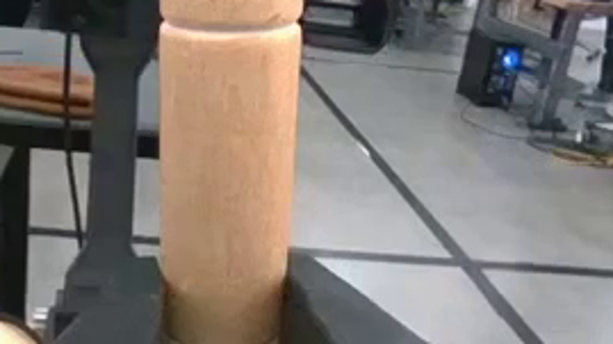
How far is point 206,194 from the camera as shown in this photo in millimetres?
90

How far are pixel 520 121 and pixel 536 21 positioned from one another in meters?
0.851

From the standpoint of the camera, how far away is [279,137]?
91mm

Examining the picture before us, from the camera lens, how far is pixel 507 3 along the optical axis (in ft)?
19.540

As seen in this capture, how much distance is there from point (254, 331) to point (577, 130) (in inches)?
214.68

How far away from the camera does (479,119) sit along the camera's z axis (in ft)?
17.895

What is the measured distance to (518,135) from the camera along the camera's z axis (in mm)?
5169

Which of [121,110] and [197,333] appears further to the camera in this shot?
[121,110]

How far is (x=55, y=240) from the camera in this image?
2606 mm

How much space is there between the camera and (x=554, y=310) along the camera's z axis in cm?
301.0

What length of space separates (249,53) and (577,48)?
6140mm

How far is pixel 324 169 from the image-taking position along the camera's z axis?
4.037 metres

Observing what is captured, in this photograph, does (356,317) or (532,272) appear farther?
(532,272)

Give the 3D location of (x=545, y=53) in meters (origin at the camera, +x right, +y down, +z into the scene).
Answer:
(1.576, -0.809, 5.465)

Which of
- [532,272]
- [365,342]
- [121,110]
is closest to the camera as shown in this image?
[365,342]

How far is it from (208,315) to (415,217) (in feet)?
11.757

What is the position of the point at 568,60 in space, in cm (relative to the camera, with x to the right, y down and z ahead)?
(169.9, -75.0, 540.5)

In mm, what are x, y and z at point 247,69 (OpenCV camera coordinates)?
(-7, -12, 84)

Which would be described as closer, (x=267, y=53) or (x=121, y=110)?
(x=267, y=53)

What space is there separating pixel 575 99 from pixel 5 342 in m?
5.386

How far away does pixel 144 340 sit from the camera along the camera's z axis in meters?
0.075

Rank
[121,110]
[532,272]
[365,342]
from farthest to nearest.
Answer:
[532,272]
[121,110]
[365,342]

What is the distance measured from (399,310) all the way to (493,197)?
1.420 m
